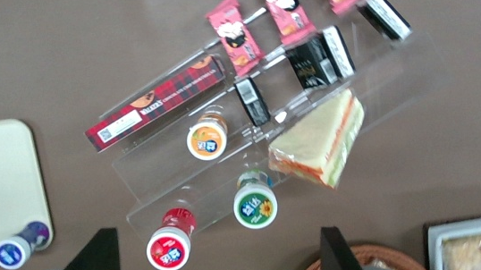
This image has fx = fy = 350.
* **left/right shift for the sandwich @ (313,151):** 90 mm right
